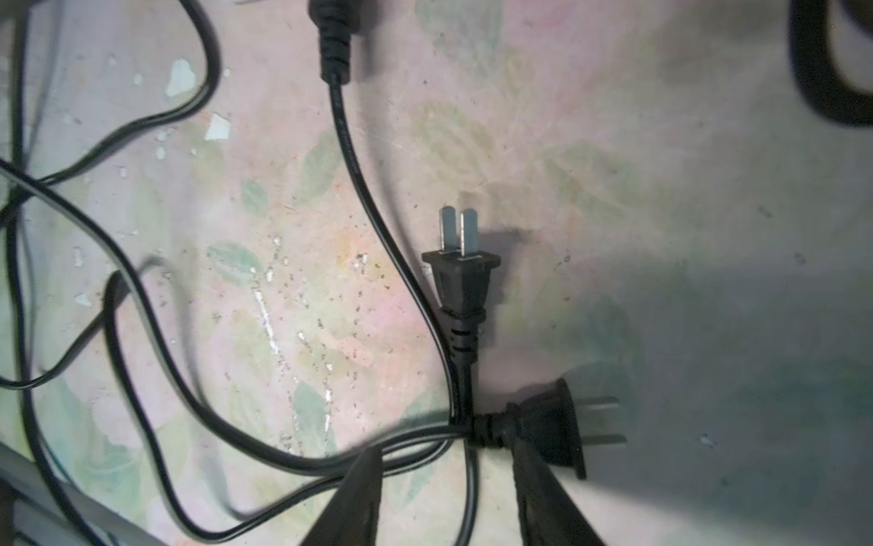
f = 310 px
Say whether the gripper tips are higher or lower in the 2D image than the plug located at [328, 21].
Lower
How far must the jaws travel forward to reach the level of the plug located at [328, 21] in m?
~0.074 meters
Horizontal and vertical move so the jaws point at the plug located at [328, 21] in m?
Left 0.041 meters, then up 0.116 meters
